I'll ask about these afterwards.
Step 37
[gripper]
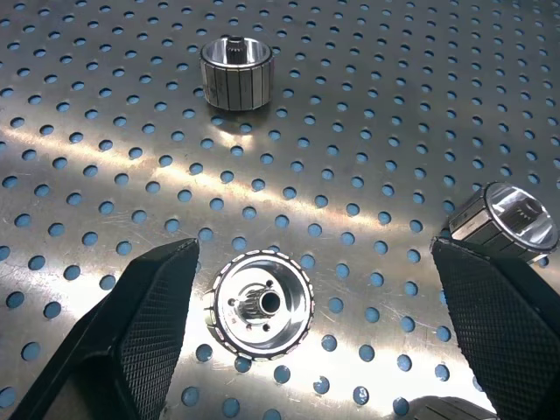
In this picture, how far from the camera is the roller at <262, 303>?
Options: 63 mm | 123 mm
123 mm

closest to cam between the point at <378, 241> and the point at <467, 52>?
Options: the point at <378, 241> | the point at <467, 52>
the point at <378, 241>

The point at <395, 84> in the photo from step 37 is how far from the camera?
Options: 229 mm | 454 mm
229 mm

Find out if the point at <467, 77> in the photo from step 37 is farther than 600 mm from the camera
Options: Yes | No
No

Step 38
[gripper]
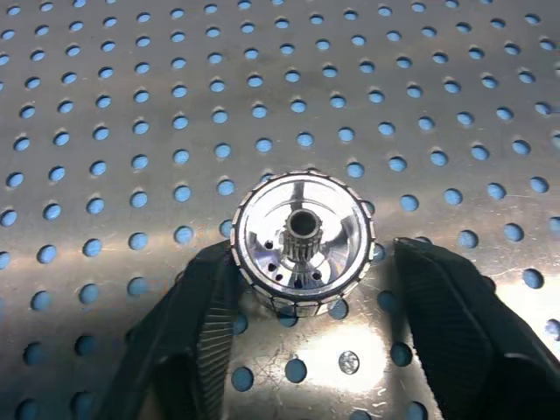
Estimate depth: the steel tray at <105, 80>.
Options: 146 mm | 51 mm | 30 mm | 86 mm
146 mm

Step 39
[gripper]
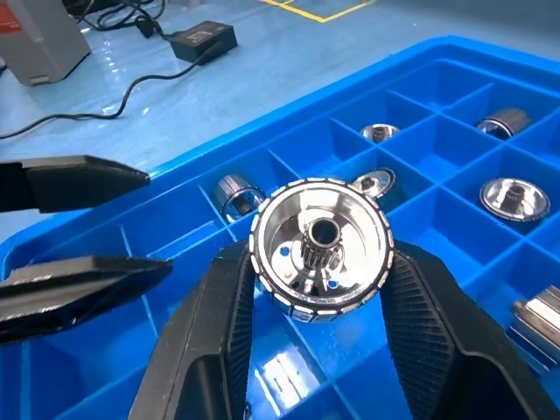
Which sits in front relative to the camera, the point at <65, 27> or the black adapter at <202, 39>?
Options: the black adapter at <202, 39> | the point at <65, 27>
the black adapter at <202, 39>

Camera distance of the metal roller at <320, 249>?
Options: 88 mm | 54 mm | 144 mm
88 mm

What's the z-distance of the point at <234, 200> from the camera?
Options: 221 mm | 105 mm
221 mm

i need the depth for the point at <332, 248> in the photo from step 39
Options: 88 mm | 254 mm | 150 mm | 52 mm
88 mm

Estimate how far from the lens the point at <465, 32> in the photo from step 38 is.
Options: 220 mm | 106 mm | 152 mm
152 mm

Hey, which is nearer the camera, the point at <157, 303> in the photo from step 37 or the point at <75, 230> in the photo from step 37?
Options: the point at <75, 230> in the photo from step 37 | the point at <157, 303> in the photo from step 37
the point at <157, 303> in the photo from step 37

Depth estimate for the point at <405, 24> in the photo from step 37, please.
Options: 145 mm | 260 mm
260 mm

